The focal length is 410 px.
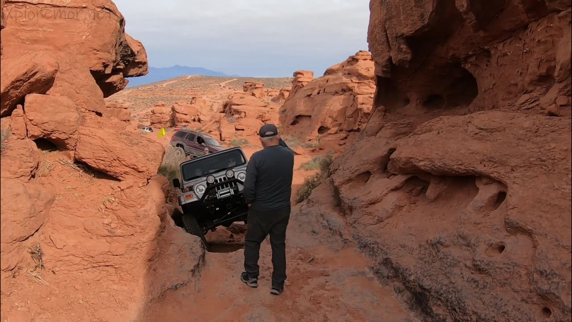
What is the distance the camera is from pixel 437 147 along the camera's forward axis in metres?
5.21

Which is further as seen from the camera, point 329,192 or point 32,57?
point 329,192

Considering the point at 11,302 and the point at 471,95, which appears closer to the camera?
the point at 11,302

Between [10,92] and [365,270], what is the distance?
4.52m

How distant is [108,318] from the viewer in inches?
161

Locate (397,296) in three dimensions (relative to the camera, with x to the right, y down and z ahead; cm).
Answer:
(130, 159, 484)

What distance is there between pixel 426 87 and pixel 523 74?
108 inches

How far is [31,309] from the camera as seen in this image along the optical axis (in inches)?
149

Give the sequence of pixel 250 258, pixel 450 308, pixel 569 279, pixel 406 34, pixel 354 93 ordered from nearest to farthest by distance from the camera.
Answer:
pixel 569 279, pixel 450 308, pixel 250 258, pixel 406 34, pixel 354 93

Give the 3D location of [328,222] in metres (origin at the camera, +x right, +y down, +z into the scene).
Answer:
(0.70, 1.00, 6.79)

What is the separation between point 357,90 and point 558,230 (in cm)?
1903

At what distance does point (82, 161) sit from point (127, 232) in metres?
0.97

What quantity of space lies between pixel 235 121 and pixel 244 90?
53.2 ft

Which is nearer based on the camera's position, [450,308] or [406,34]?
[450,308]

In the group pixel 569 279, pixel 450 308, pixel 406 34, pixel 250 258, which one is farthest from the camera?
pixel 406 34

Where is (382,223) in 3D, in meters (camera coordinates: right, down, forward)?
(1.36, 0.89, 5.84)

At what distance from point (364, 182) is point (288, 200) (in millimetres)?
2525

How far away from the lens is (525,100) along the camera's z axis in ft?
15.5

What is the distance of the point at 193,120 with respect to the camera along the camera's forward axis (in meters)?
32.8

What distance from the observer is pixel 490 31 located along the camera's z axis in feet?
18.0

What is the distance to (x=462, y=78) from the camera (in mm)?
7445

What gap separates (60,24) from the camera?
5371 mm

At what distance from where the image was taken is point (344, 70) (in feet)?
79.4
